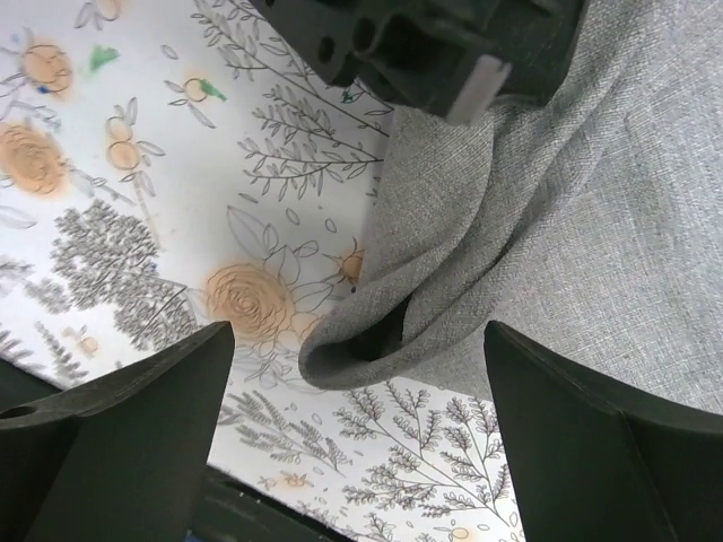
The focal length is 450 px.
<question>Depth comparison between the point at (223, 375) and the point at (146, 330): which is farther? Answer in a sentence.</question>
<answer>Looking at the point at (223, 375) and the point at (146, 330), the one further back is the point at (146, 330).</answer>
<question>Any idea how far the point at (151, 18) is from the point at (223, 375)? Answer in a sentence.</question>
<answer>The vector from the point at (151, 18) to the point at (223, 375) has a length of 0.124 m.</answer>
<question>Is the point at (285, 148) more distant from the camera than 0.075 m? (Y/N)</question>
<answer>Y</answer>
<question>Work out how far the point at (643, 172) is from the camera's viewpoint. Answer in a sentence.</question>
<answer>The distance from the camera to the point at (643, 172) comes out to 0.151 m.</answer>
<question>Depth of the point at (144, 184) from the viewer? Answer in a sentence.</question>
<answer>The point at (144, 184) lies at roughly 0.179 m from the camera.</answer>
